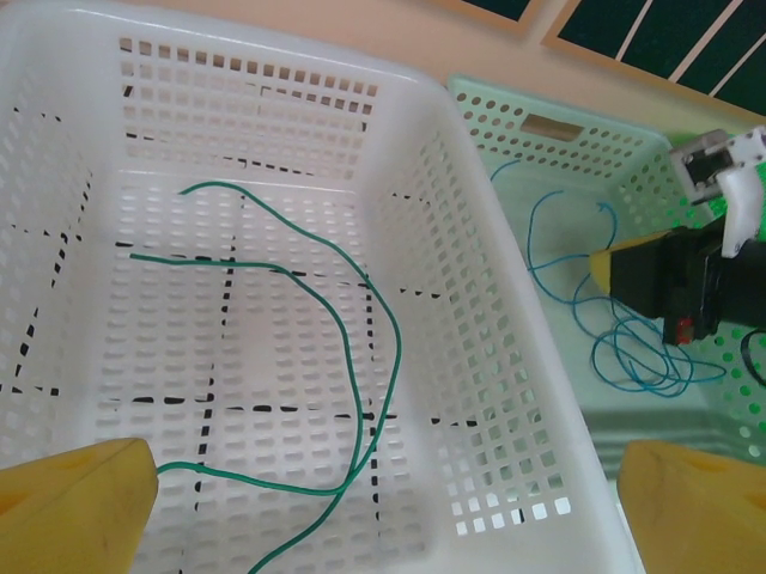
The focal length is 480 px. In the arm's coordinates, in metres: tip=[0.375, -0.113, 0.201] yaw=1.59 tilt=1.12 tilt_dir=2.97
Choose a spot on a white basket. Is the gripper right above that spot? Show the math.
White basket: pixel (132, 104)
Where the gripper would land: (251, 558)
Error right in the image ≈ -0.124 m
Error up in the image ≈ 0.248 m
Image right, in the arm's axes = (cos(yaw), sin(yaw)) = (cos(1.59), sin(1.59)) = (-0.019, 1.000)
Image up, in the arm's axes = (-sin(yaw), cos(yaw)) = (-1.000, -0.019)
Move = error right × image right + error up × image up = -0.124 × (-0.019, 1.000) + 0.248 × (-1.000, -0.019) = (-0.246, -0.129) m
New position = tip + move = (0.375, -0.113) + (-0.246, -0.129) = (0.129, -0.242) m
Distance to move = √((-0.246)² + (-0.129)²) = 0.278 m
Lined up (within 0.02 m)? 0.278 ≥ 0.02, so no
